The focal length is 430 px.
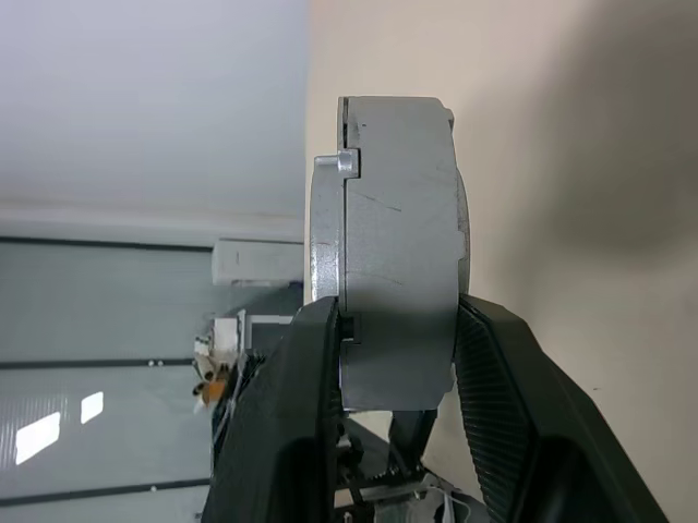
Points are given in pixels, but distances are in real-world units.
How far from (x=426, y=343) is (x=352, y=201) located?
0.034 meters

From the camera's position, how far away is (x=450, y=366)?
9.4 cm

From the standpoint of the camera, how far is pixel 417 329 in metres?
0.090

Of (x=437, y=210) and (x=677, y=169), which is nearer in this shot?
(x=437, y=210)

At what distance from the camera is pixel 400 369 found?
0.307 feet

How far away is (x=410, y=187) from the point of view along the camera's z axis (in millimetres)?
92

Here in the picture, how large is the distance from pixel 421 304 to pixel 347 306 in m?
0.015

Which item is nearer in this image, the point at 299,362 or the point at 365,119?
the point at 299,362

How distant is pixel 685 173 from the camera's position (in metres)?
0.129

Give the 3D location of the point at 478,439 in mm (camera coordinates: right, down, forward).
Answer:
(24, 32, 78)

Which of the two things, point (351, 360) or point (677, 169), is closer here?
point (351, 360)

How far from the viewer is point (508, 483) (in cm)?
6.6

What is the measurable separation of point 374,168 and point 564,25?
0.472ft

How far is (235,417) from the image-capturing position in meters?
0.064

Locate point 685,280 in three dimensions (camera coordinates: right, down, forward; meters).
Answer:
(0.105, 0.004, 0.129)

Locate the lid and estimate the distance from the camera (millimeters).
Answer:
(326, 274), 95 millimeters

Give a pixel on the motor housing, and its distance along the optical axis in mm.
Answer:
(398, 263), 88 mm

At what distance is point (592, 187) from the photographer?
162 millimetres

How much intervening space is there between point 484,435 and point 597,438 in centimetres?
1.9
